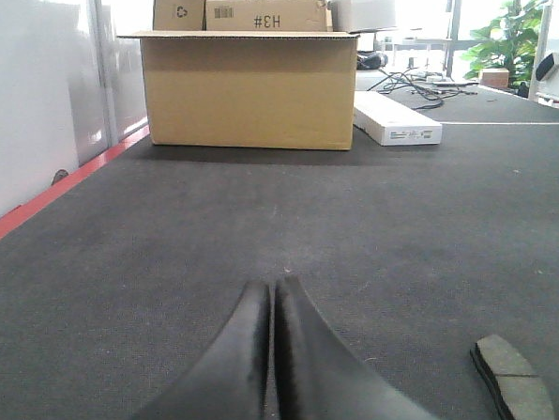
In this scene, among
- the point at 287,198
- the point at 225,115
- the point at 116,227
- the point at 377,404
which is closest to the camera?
the point at 377,404

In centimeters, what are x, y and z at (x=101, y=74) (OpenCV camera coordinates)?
(-41.1, -31.3, 106.4)

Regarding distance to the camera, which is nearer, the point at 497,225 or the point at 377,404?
the point at 377,404

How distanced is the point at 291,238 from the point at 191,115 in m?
0.525

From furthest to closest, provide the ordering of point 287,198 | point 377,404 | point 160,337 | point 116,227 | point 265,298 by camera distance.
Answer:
point 287,198
point 116,227
point 160,337
point 265,298
point 377,404

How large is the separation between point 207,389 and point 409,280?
0.462 meters

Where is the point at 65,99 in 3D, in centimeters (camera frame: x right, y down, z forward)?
(-41.7, -21.6, 89.6)

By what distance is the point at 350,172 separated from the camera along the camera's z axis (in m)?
0.874

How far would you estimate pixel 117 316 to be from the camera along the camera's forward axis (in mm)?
439

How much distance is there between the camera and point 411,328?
42.8 cm

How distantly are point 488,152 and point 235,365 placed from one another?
3.478 feet

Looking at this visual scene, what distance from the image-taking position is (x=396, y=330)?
42.4 centimetres

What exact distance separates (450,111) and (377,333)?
4.146 feet

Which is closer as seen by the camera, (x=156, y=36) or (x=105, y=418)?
(x=105, y=418)

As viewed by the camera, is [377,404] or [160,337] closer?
[377,404]

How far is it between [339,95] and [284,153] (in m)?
0.168

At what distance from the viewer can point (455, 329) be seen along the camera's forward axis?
427mm

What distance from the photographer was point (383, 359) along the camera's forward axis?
1.274 ft

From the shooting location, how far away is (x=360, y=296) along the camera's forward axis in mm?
474

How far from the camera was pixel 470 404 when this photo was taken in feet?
1.133

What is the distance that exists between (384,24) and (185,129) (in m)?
0.469

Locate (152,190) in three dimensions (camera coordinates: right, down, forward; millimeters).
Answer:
(-213, -33, 773)

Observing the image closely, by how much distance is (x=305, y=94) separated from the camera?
3.217 feet
